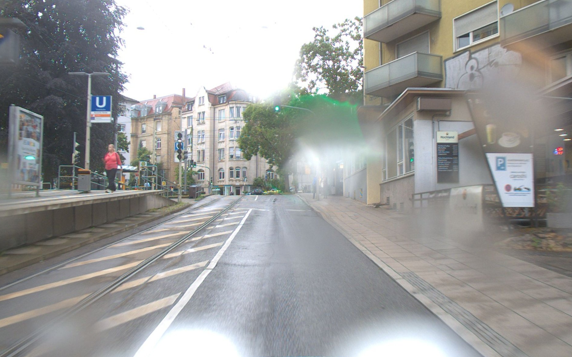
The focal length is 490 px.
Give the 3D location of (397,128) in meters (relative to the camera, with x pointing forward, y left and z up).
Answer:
(22.06, -5.03, 2.13)

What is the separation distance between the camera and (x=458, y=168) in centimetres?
1813

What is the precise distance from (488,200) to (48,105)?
33.2 meters

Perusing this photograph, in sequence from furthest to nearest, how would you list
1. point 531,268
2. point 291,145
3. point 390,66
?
1. point 291,145
2. point 390,66
3. point 531,268

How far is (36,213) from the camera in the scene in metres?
10.4

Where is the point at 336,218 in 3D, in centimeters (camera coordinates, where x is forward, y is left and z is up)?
(1836, -187, -141)

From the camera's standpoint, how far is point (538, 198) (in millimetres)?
12563

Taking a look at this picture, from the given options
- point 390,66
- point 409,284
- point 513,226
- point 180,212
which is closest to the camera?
point 409,284

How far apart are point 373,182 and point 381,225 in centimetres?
1076

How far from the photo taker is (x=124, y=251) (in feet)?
30.7

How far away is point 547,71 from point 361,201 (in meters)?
12.1

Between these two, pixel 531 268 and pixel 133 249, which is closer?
pixel 531 268

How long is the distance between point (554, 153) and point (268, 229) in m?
11.6

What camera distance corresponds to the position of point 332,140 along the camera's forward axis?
1455 inches

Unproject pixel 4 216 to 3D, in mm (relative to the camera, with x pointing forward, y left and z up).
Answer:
(9135, 5200, -665)

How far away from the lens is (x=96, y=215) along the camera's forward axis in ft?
45.0

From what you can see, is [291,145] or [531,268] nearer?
[531,268]

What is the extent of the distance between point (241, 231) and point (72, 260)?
5.41 metres

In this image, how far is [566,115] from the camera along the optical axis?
13.5 meters

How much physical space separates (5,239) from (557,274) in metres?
9.34

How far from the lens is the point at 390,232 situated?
13005mm

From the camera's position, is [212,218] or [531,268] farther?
[212,218]

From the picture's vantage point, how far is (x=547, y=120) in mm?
14484
